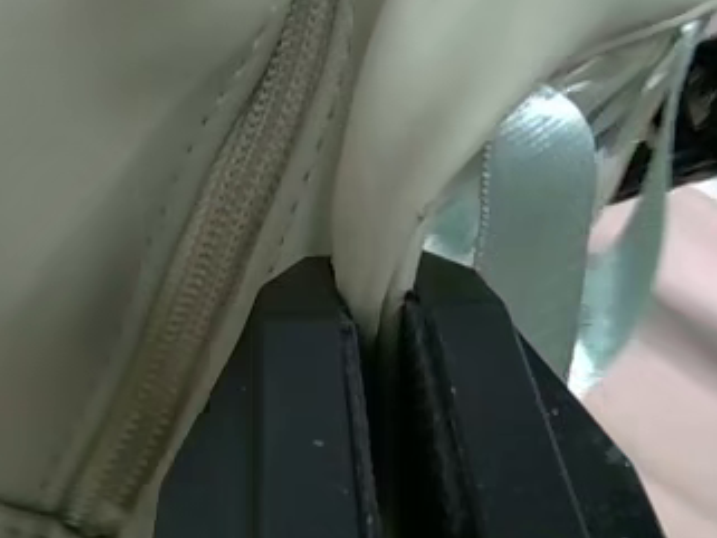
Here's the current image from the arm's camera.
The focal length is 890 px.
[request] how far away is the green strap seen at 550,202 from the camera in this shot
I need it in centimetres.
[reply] 10.5 cm, roughly.
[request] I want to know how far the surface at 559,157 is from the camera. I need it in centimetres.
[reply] About 10.4 cm from the camera.
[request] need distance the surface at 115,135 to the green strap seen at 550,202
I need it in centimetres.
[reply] Best guess: 5.1 cm.
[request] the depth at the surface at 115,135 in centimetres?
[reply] 9.9 cm or so.
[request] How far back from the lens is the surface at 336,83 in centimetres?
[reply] 9.9 cm from the camera.
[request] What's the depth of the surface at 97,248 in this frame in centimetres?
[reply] About 10.1 cm.
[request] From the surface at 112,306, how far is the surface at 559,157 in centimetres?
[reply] Estimated: 5.5 cm.
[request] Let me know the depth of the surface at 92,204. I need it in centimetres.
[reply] It's 10.0 cm away.
